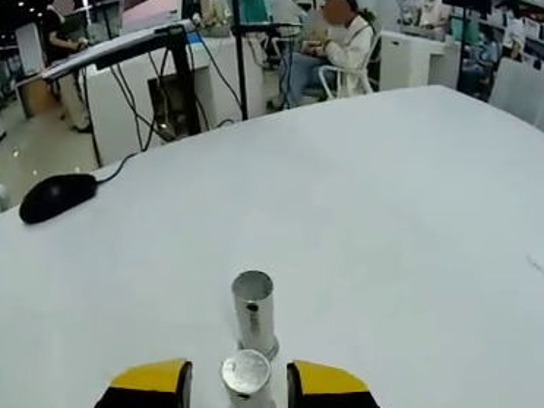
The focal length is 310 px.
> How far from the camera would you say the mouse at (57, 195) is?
roughly 30.1 centimeters
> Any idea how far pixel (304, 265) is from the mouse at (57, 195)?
roughly 29.1 centimeters
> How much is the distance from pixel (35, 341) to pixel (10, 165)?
roughly 330.5 centimeters
